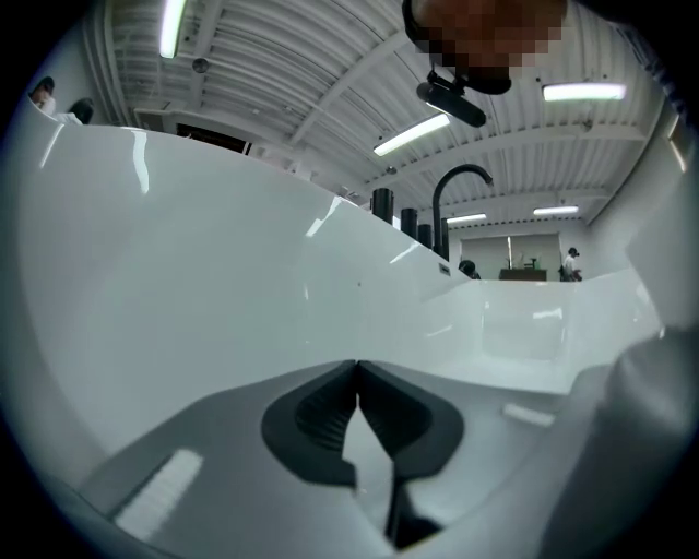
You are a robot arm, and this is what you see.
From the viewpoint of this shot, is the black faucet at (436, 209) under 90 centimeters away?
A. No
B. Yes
B. Yes
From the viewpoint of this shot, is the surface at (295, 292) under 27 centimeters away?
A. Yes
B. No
A. Yes
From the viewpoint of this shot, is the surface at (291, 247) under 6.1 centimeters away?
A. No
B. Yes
A. No
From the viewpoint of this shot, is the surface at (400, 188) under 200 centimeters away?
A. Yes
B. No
B. No
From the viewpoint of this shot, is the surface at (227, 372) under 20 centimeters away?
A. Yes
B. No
A. Yes
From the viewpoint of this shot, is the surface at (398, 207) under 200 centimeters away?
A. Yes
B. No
B. No
